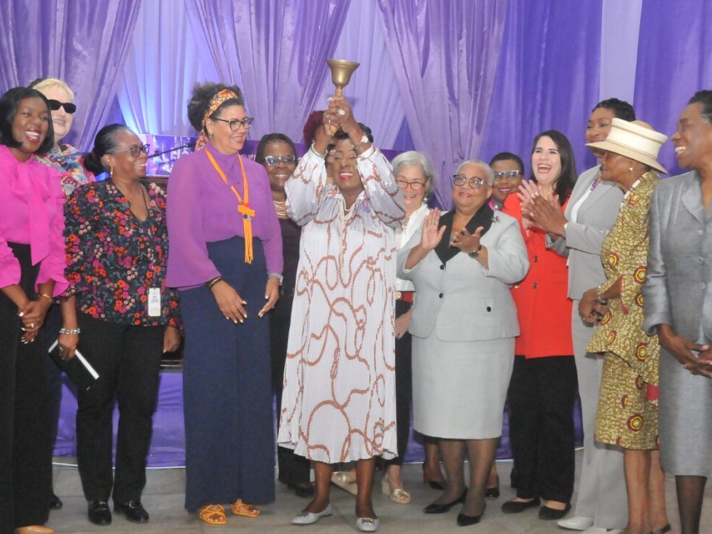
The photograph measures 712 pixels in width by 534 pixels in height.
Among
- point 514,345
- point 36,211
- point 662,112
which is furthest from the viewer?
point 662,112

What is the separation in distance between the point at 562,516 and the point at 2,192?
8.63 ft

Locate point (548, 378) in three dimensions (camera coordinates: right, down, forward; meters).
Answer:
(0.84, 0.49, 4.02)

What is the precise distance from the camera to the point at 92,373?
3.66 meters

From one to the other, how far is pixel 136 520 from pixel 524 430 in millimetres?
1731

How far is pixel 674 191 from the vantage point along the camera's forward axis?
9.80 ft

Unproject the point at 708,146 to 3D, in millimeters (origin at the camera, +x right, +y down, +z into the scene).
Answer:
(1113, -381, 2927)

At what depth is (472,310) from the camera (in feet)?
12.5

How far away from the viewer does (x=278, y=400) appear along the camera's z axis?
4.47 metres

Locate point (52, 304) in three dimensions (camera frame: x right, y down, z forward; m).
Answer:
(-1.19, 0.15, 3.60)

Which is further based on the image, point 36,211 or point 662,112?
point 662,112

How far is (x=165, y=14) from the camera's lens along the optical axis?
7.08 m

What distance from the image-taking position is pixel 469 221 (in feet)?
13.0

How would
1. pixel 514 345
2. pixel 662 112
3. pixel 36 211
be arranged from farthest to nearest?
pixel 662 112
pixel 514 345
pixel 36 211

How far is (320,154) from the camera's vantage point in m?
3.72

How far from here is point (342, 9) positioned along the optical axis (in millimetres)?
7316

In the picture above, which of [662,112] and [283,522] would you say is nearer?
[283,522]

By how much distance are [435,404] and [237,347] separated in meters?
0.86

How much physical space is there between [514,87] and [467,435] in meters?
4.70

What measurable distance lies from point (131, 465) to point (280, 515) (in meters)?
0.67

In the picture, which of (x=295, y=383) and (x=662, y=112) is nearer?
(x=295, y=383)

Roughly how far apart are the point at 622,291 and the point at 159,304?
1828 mm

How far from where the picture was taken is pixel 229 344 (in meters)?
3.79
